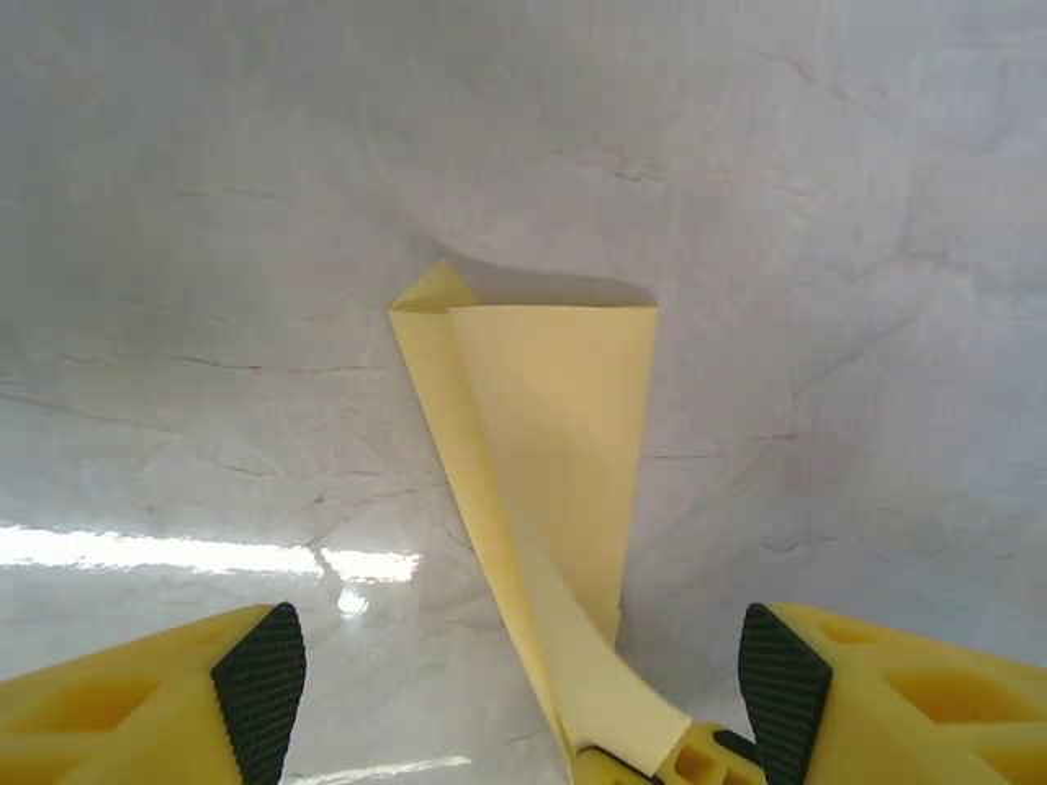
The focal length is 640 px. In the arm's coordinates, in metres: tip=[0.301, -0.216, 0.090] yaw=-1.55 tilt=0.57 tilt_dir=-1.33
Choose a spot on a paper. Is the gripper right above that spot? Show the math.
Paper: at (548, 458)
Going straight down, the gripper lands at: (352, 459)
Offset right in the image ≈ 0.050 m
Offset up in the image ≈ -0.009 m
Image right, in the arm's axes = (cos(yaw), sin(yaw)) = (cos(-1.55), sin(-1.55)) = (0.021, -1.000)
Image up, in the arm's axes = (-sin(yaw), cos(yaw)) = (1.000, 0.021)
Move = offset right × image right + offset up × image up = 0.050 × (0.021, -1.000) + (-0.009) × (1.000, 0.021) = (-0.008, -0.050) m
Goal = tip + move = (0.301, -0.216) + (-0.008, -0.050) = (0.293, -0.266) m
Distance to move = √((-0.008)² + (-0.050)²) = 0.051 m
Lined up (within 0.02 m)? 0.051 ≥ 0.02, so no
